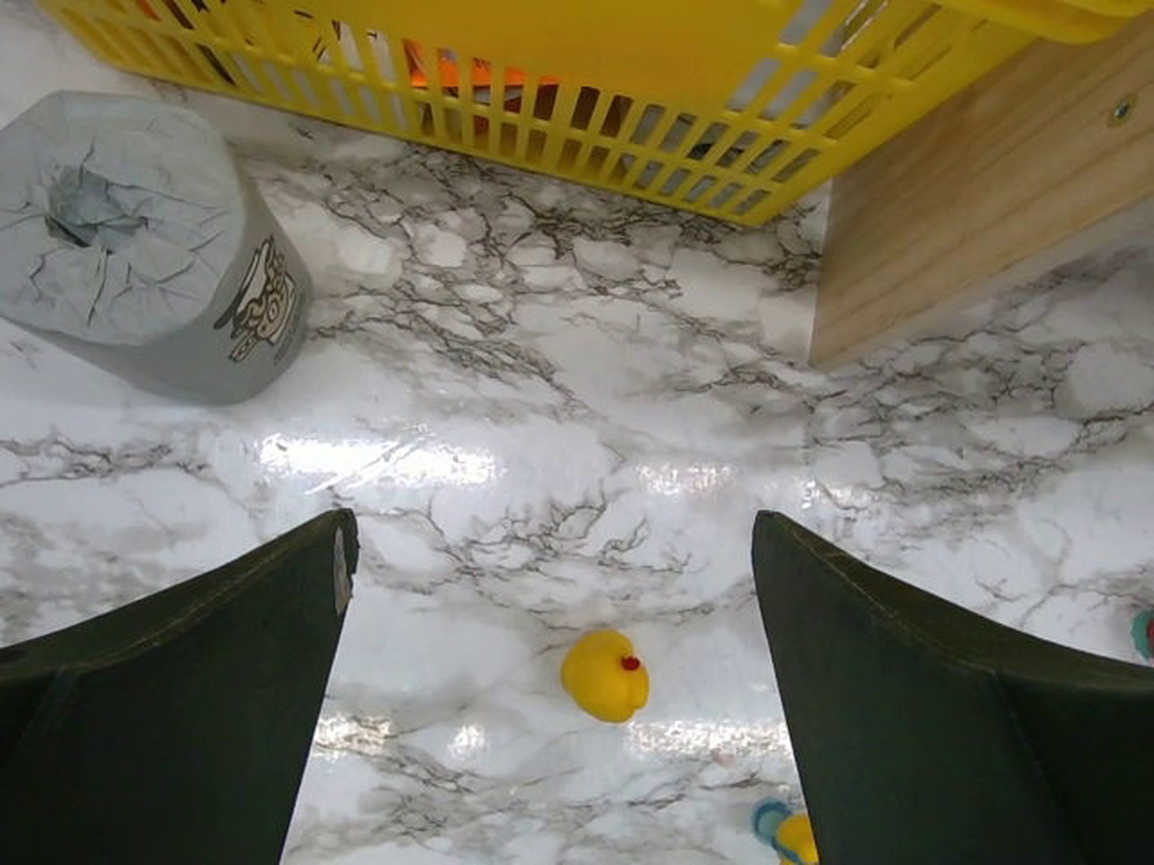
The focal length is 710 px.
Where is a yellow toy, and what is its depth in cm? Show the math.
Pixel: (603, 676)
Edge pixels: (575, 644), (638, 707)
Size in the image = √((638 − 575)² + (707 − 644)²) = 89 px
Real size ≈ 4.5 cm
Distance = focal length × real size ÷ size in the image = 710 × 4.5 ÷ 89 = 35.9 cm
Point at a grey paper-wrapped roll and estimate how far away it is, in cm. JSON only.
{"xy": [146, 256], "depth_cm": 26.3}
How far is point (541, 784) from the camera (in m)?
0.369
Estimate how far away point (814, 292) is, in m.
0.427
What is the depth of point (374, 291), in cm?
38.9
